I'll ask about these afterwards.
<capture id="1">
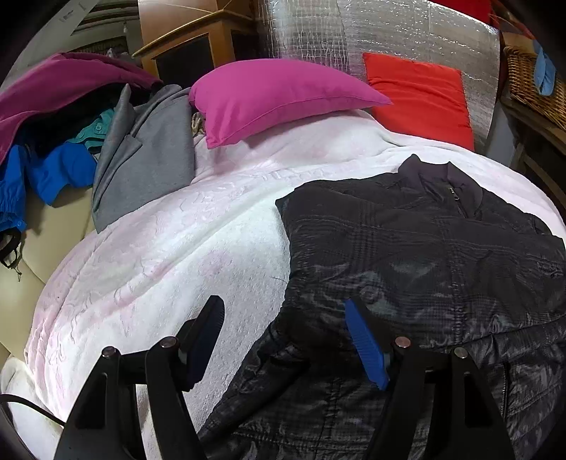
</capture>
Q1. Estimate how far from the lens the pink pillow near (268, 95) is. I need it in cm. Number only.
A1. 30.3

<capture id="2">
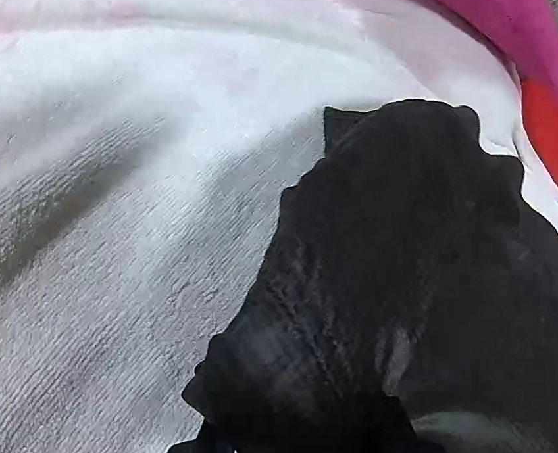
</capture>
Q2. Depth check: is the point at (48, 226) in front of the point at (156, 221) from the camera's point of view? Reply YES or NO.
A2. YES

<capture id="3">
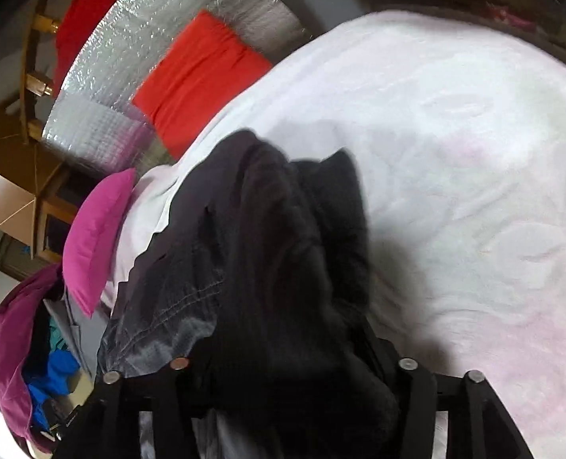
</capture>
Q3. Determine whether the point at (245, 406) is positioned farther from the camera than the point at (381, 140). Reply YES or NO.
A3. NO

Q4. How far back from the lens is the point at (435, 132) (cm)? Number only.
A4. 13.4

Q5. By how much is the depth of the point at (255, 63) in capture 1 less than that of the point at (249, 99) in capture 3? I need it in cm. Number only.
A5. 9.4

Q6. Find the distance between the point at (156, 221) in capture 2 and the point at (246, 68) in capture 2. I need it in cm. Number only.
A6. 11.3

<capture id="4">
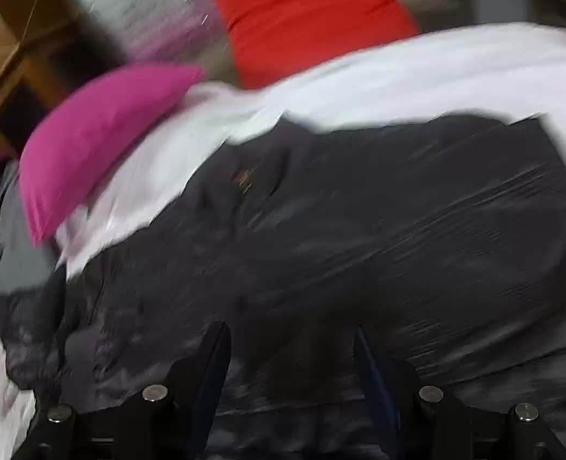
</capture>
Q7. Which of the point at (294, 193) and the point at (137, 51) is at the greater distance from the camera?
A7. point at (137, 51)

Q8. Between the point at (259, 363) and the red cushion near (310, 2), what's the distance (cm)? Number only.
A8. 68.7

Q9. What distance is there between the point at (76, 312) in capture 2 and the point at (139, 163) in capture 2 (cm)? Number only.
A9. 6.1

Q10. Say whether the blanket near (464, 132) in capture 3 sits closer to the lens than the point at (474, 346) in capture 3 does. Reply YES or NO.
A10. NO

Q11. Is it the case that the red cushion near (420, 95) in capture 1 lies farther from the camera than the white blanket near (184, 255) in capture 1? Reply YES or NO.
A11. YES

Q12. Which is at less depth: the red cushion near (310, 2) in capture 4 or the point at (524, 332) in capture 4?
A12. point at (524, 332) in capture 4

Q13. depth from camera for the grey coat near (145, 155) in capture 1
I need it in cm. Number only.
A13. 37.8

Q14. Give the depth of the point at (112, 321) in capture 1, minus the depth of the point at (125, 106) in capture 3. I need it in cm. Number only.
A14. -48.6

